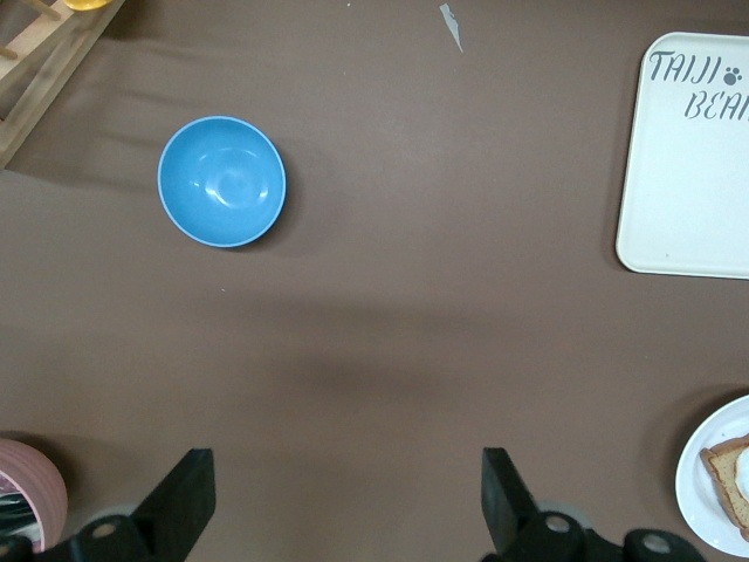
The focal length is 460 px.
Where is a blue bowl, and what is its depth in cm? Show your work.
Location: (222, 176)
Opposite edges: (221, 116), (221, 246)
Size in the image = 246 - 116 = 130 px
Real size ~ 13.5 cm
Distance = focal length * real size / size in the image = 460 * 13.5 / 130 = 47.8 cm
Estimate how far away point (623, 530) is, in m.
0.589
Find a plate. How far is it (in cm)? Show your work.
Location: (685, 201)
Opposite edges: (682, 33), (682, 274)
Size in the image = 274 - 33 = 241 px
Real size ~ 27.0 cm
Distance = focal length * real size / size in the image = 460 * 27.0 / 241 = 51.5 cm
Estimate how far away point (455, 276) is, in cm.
54.0
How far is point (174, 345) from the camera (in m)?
0.553
